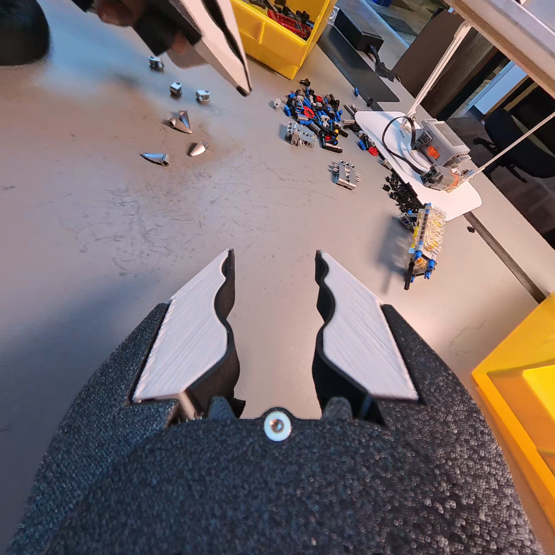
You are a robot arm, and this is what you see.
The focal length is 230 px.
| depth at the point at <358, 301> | 9.5cm |
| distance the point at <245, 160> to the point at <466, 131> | 333.7cm |
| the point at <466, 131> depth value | 247.2cm |
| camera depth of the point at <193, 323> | 8.4cm |
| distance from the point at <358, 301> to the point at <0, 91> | 32.3cm |
